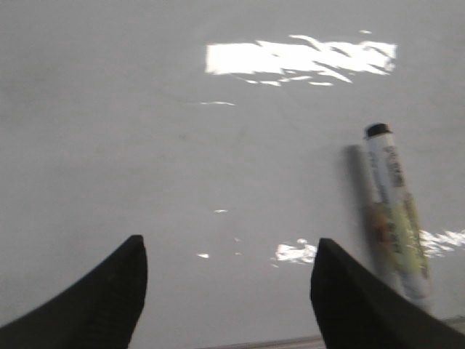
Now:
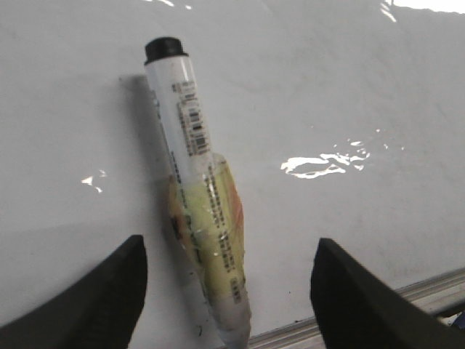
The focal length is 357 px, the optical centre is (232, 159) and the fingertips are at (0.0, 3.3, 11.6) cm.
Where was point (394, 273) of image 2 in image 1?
out of view
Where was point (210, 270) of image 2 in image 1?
[406, 256]
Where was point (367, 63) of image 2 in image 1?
out of view
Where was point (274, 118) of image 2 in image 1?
[437, 169]
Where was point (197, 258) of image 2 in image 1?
[396, 250]
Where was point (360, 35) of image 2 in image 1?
out of view
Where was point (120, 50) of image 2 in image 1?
[344, 132]
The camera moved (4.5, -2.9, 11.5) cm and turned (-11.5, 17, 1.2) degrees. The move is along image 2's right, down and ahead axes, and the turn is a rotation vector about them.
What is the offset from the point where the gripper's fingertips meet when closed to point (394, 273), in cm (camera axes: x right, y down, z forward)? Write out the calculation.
Same point in image 1: out of view, so can't triangulate
Estimated depth ≈ 21.3 cm
Right of the camera ≈ 9.5 cm
Down from the camera ≈ 6.7 cm
Offset = (right, down, depth) - fingertips = (9.5, 6.7, 21.3) - (0.0, 3.3, 11.6) = (9.5, 3.4, 9.7) cm
Would the fingertips close on that exact spot? no
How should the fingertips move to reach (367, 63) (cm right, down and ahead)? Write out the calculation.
Same point in image 1: out of view, so can't triangulate
Estimated depth ≈ 19.7 cm
Right of the camera = (x - centre x) × depth / focal length = (367 - 232) × 19.7 / 357 = 7.4 cm
Down from the camera = (y - centre y) × depth / focal length = (63 - 159) × 19.7 / 357 = -5.3 cm
Offset = (right, down, depth) - fingertips = (7.4, -5.3, 19.7) - (0.0, 3.3, 11.6) = (7.4, -8.6, 8.1) cm
Would the fingertips close on that exact spot? no
